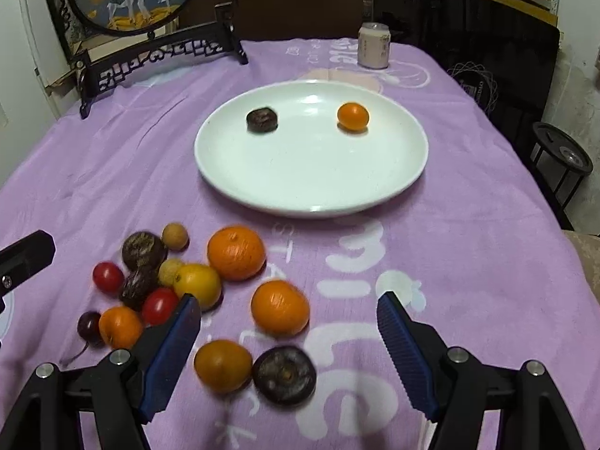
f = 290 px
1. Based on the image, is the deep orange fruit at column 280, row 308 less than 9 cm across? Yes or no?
yes
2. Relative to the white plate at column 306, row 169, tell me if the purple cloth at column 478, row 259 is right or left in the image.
right
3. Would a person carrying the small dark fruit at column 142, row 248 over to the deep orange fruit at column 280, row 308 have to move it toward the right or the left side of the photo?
right
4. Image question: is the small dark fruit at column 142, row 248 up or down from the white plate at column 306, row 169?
down
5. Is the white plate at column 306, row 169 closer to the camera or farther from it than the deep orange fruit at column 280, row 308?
farther
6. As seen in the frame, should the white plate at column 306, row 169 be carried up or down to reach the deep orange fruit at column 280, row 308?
down
